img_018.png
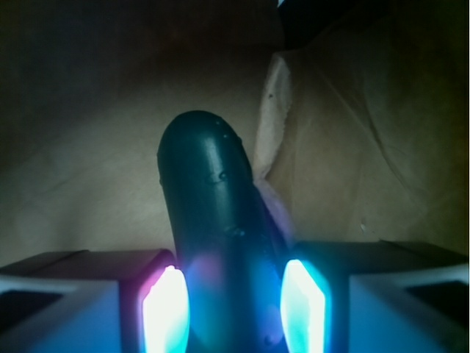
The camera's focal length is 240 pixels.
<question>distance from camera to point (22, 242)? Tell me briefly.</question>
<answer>About 7 cm from the camera.</answer>
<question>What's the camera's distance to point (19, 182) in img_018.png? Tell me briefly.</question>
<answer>About 7 cm.</answer>
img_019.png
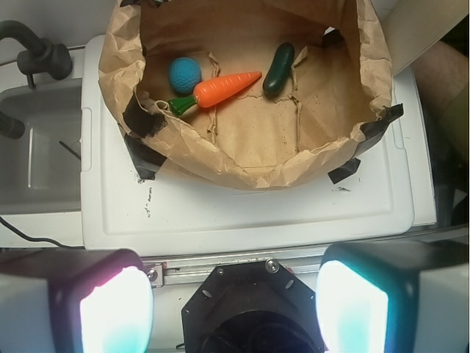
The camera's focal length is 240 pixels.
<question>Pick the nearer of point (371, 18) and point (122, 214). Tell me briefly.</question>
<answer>It looks like point (371, 18) is nearer.</answer>
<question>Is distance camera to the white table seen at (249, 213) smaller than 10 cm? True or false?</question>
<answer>False</answer>
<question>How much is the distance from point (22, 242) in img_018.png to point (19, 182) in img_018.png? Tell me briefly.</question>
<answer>Roughly 2 cm in a straight line.</answer>
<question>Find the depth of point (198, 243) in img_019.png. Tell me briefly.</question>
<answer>It's about 29 cm away.</answer>
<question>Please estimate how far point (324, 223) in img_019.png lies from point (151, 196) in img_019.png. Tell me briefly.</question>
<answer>I'd say 21 cm.</answer>
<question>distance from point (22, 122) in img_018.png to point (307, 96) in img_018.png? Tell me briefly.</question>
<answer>Just about 9 cm.</answer>
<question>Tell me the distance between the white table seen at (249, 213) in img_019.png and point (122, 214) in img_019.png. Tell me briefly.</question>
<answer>16 cm</answer>
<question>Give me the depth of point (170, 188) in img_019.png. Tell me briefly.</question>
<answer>Close to 30 cm.</answer>
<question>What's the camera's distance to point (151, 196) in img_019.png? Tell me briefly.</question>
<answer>Point (151, 196) in img_019.png sits about 30 cm away.</answer>
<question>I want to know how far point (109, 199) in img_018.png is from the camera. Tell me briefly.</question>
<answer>Close to 8 cm.</answer>
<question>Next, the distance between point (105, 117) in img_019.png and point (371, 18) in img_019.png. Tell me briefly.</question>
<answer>31 cm</answer>
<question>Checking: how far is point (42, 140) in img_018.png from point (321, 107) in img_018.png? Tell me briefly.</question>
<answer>Best guess: 9 cm.</answer>
